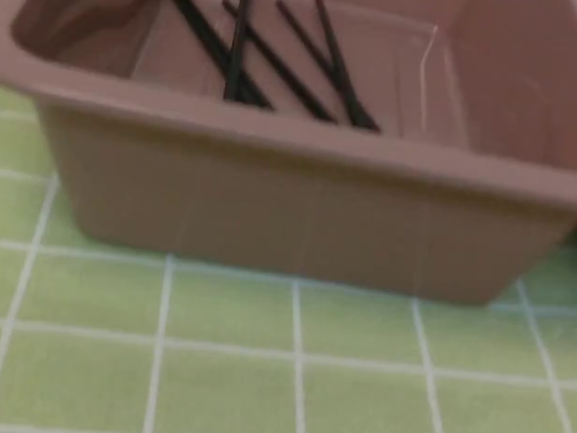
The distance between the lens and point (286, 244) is 30.1 centimetres.
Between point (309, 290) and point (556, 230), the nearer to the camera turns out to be point (556, 230).
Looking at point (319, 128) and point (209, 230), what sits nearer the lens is point (319, 128).
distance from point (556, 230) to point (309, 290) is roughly 9.5 centimetres
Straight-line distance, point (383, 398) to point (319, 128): 10.2 centimetres.
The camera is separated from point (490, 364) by 31.1 centimetres.
